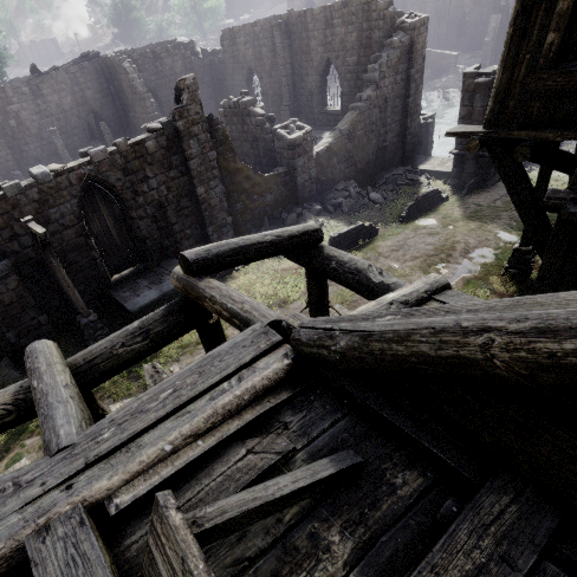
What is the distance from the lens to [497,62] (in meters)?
49.7

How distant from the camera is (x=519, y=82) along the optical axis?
25.0 ft

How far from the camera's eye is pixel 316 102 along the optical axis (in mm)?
29163

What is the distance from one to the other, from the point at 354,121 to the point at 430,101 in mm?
32149

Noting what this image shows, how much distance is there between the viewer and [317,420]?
3.13m

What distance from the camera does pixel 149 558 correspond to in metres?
1.97

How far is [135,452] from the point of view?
272 centimetres

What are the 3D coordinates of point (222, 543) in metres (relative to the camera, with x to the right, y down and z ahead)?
(-0.44, 1.72, 2.38)

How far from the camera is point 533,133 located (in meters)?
7.60

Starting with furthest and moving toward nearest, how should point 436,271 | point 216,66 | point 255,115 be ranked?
point 216,66, point 255,115, point 436,271

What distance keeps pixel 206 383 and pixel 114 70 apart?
32971mm

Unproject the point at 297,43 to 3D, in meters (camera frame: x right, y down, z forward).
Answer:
(0.47, -16.86, 28.01)

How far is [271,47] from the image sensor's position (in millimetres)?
29767

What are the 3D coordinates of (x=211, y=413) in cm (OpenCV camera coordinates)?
(-64, 104, 300)

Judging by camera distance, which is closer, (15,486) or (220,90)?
(15,486)

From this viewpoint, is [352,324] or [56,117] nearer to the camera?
[352,324]

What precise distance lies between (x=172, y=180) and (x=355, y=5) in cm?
1708

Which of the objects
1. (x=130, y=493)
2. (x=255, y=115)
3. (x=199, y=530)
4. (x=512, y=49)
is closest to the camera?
(x=199, y=530)

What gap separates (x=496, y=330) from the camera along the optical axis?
1847 millimetres

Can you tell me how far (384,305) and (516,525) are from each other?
246 cm

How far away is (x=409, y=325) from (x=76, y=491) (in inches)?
101

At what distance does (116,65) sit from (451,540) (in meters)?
34.0

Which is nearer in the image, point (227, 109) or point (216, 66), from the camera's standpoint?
point (227, 109)
